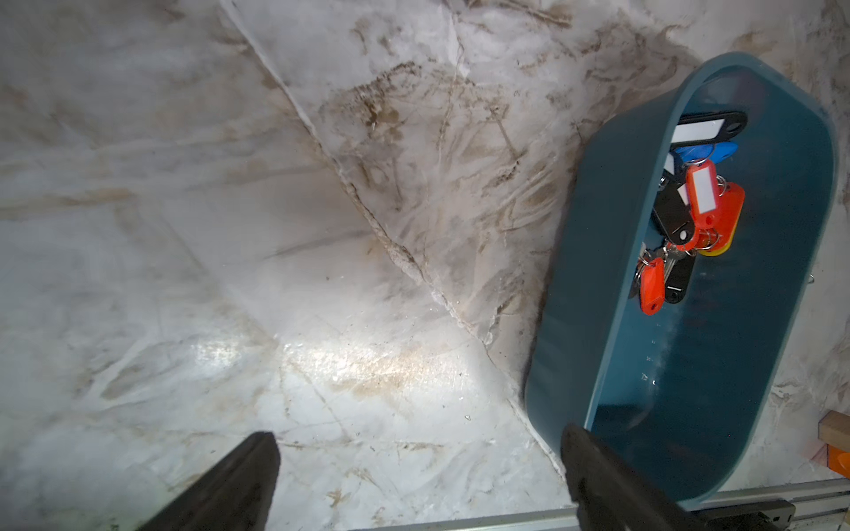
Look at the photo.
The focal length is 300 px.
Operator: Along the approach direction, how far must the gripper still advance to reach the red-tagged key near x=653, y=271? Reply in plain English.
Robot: About 5.6 in, forward only.
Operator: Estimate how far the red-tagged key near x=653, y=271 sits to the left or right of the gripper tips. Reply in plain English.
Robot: It comes to 7.1 in to the right.
